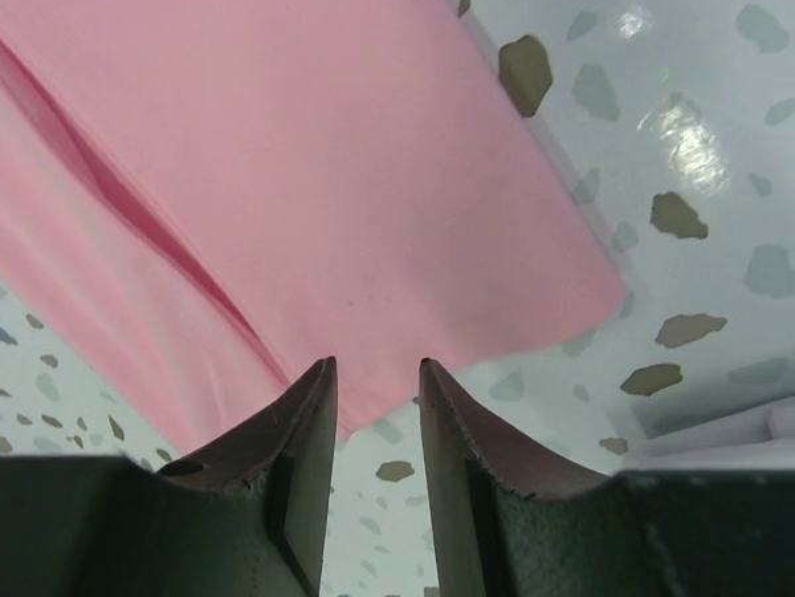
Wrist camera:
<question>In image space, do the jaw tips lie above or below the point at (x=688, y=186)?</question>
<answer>below</answer>
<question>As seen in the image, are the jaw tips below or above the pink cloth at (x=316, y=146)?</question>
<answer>below</answer>
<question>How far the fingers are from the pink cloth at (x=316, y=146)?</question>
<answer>7.9 cm</answer>
